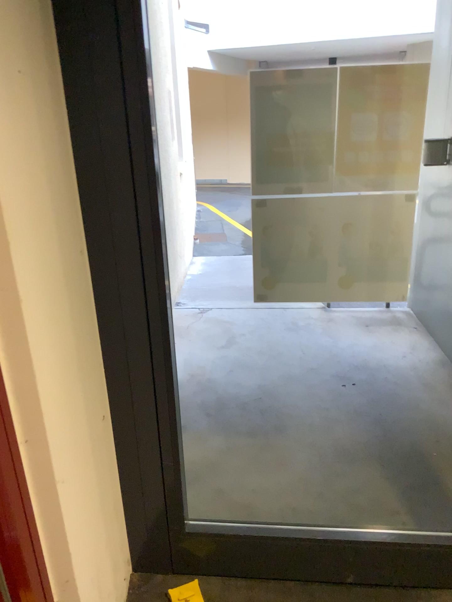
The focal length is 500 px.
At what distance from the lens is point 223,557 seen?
1691 millimetres

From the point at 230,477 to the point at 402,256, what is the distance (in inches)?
52.1

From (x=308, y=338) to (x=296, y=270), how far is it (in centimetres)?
210

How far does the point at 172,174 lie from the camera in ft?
12.0

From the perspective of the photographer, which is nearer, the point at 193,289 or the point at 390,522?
the point at 390,522

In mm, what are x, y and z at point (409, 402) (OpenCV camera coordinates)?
(998, 583, 2701)

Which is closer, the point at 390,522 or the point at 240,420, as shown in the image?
the point at 390,522

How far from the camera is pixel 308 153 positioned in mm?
1278

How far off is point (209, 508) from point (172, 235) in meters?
1.97

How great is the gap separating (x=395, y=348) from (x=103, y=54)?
2.70 metres

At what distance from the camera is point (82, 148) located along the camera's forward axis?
126 cm

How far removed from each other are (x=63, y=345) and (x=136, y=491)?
0.73 metres

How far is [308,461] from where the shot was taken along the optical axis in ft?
7.48

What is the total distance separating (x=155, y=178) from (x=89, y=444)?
2.36 ft

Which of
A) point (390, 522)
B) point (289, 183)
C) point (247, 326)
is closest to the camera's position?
point (289, 183)

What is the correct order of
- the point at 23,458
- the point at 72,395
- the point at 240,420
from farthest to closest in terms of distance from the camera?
the point at 240,420 > the point at 72,395 > the point at 23,458

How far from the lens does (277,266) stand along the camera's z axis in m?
1.39

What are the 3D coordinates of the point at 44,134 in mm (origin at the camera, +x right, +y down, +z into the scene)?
(-386, -344, 1070)

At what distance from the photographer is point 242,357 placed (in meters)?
3.24

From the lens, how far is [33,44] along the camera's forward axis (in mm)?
1018

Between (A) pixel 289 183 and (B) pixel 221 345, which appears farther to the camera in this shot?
(B) pixel 221 345

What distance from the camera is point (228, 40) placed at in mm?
3129

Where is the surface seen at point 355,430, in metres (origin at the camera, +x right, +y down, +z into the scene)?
(0.65, 0.68, 2.48)
